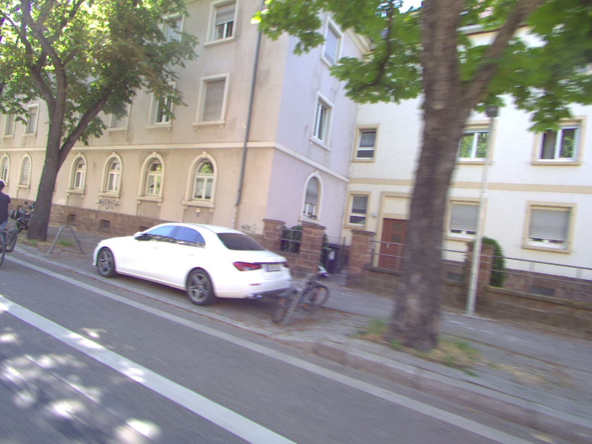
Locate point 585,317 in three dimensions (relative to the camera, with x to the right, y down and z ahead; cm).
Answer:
(598, 190, 754)

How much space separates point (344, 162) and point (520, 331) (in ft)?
35.5

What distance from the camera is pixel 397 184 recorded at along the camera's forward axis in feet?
52.6

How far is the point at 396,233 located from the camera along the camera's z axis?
15892 millimetres

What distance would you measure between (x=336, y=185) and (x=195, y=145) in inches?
246

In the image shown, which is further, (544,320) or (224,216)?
(224,216)

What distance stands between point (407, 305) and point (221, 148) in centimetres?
1008

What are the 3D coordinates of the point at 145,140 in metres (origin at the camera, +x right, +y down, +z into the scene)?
(-6.60, -3.43, 16.04)

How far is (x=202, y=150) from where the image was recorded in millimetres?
14050

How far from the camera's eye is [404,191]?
15856 mm

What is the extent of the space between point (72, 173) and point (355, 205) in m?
14.7

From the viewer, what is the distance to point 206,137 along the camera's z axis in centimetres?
1405

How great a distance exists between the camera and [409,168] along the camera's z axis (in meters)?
15.8

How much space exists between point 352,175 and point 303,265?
7.31 m

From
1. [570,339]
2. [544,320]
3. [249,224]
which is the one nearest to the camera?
[570,339]

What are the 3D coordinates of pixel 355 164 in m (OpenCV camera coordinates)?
(2.79, -2.60, 17.19)

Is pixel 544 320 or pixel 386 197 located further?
pixel 386 197

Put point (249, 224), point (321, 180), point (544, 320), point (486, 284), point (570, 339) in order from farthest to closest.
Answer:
point (321, 180) → point (249, 224) → point (486, 284) → point (544, 320) → point (570, 339)

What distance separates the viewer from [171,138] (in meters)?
15.1

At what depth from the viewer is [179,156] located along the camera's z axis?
1474 centimetres

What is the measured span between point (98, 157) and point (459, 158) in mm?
17594

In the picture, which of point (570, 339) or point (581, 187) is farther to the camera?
point (581, 187)

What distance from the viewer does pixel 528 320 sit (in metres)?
7.99
